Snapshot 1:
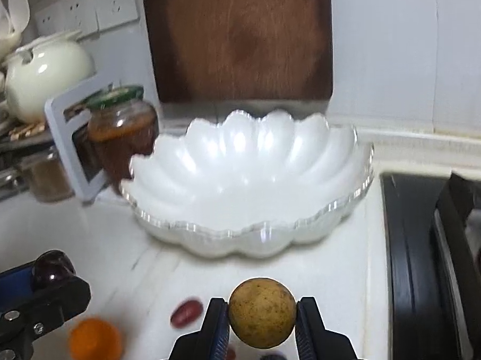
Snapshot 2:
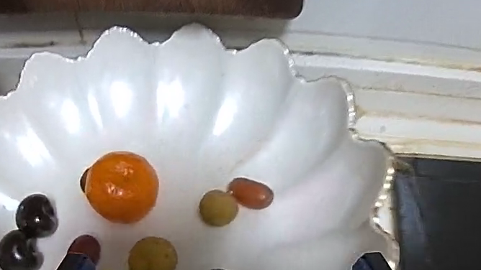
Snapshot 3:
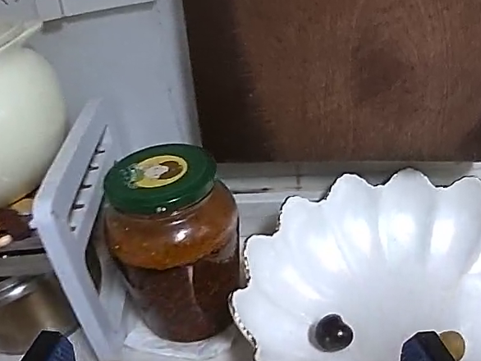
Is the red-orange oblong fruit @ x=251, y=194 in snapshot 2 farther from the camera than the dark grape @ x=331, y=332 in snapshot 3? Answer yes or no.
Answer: No
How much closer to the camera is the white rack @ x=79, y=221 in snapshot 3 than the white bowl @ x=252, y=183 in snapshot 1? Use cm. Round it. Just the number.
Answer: 8
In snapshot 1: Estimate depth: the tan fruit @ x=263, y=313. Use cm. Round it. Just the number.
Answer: 11
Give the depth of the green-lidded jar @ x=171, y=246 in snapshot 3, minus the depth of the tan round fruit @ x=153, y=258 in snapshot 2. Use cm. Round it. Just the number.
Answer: 11
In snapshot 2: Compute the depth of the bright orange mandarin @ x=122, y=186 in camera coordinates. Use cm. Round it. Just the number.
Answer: 26
